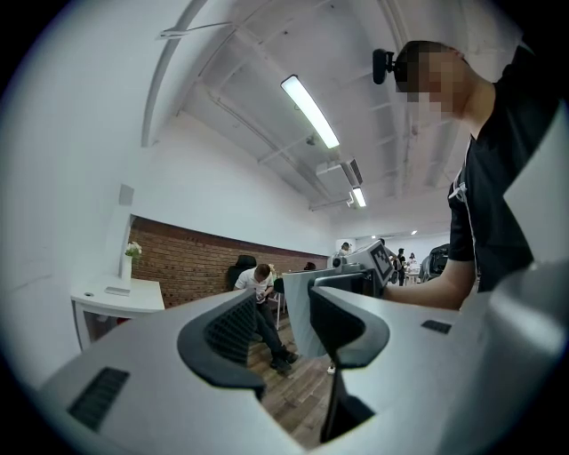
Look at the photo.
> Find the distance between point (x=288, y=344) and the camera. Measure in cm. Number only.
140.0
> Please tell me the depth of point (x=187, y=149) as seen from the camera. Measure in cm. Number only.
135.3
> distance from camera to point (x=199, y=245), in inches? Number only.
61.0
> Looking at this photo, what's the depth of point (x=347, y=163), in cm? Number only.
190.4
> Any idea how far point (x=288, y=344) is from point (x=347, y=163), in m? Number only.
2.754
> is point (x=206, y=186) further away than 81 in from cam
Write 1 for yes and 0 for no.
0
